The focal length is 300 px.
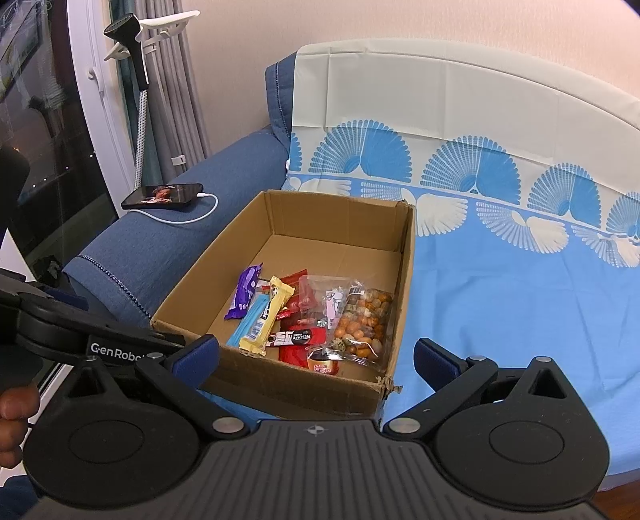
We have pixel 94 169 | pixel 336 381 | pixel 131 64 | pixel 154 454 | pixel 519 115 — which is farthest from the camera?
pixel 94 169

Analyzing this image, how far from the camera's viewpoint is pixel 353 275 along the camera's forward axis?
1.645 feet

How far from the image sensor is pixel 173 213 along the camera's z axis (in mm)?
464

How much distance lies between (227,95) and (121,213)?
25.20 inches

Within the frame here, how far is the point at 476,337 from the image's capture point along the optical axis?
1.320 ft

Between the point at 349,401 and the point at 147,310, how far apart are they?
30.4 centimetres

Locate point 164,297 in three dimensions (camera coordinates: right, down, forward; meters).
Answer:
(-0.231, 0.044, 0.407)

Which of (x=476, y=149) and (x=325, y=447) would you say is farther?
(x=476, y=149)

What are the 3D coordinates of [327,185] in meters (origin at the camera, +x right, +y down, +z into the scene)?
(0.024, -0.212, 0.745)

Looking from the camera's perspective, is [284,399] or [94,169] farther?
[94,169]

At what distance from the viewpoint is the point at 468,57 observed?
53.2 cm

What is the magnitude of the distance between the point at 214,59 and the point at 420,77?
0.76 metres

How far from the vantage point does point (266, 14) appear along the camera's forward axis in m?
0.71

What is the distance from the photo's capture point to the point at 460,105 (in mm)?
597

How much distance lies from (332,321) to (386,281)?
13.3cm

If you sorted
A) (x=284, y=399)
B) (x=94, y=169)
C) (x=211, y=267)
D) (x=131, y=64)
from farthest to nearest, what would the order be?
(x=94, y=169) > (x=131, y=64) > (x=211, y=267) > (x=284, y=399)

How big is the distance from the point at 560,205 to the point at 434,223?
391 mm

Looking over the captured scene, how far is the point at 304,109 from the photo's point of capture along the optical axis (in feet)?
2.36

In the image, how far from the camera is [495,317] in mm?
426

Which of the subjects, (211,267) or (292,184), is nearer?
(211,267)

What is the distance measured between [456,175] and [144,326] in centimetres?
73.2

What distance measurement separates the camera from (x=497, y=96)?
55.2 centimetres

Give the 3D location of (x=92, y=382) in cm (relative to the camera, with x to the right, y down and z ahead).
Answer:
(-7.0, 3.5, 6.8)
